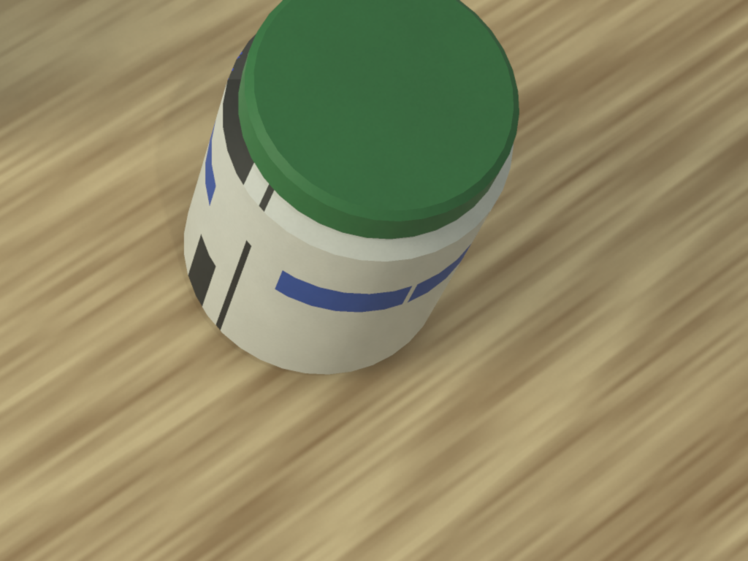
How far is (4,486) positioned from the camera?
0.632 meters

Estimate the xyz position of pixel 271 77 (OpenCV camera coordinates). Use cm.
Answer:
(-2.5, -5.0, 57.4)

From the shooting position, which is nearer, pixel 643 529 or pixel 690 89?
pixel 643 529

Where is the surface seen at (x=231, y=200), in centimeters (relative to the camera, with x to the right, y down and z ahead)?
(-3.6, -2.0, 59.6)

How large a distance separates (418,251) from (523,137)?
0.428ft

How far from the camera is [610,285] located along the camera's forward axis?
692mm

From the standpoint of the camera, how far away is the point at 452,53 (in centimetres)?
58.6

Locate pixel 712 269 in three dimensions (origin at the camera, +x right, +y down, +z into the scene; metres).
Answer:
(0.102, -0.003, 0.700)

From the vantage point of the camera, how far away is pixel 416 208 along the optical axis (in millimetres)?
568

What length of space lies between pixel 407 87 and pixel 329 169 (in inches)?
1.23

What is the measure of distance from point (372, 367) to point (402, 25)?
120 millimetres

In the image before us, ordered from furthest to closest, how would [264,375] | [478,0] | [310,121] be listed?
1. [478,0]
2. [264,375]
3. [310,121]

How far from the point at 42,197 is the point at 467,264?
4.93 inches

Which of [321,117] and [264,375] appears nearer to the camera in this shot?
[321,117]

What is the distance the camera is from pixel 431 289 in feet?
2.035

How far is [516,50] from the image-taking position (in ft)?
2.351

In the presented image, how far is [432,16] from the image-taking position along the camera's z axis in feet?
1.933

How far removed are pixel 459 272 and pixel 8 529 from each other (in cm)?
15.3

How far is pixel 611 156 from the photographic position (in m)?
0.709

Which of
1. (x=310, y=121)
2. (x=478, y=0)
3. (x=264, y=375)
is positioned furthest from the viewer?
(x=478, y=0)

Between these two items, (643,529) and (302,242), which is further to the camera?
(643,529)

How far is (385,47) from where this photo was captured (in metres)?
0.583
